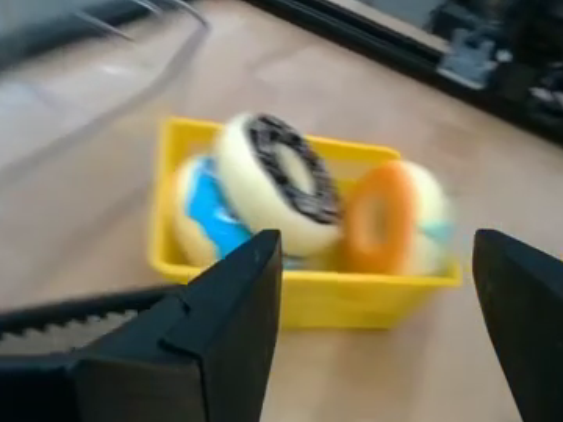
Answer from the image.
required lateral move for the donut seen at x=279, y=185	left
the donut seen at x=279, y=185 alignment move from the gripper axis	left: 3.4 cm, then down: 3.7 cm
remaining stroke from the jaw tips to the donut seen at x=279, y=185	12.2 cm
